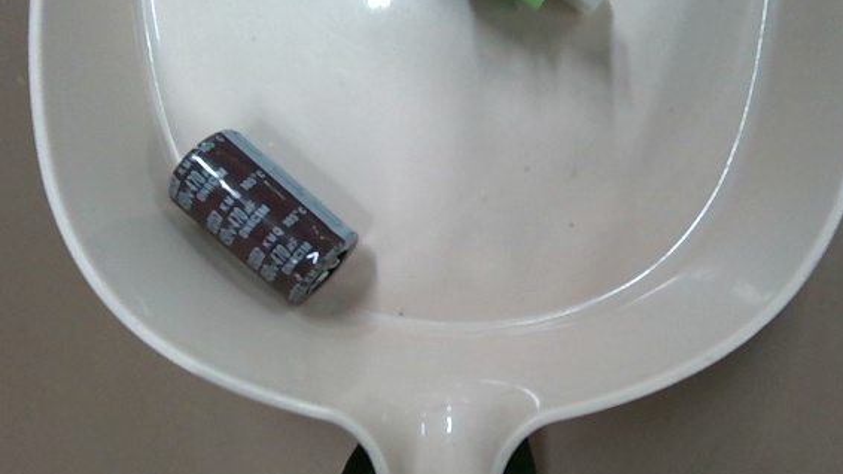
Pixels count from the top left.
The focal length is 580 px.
- Does the width of the dark brown cylindrical block exceed 2 centimeters? Write 1 for yes and 0 for no.
- 1
- Could you tell me how long the dark brown cylindrical block is in the real world?
- It's 6 centimeters long.
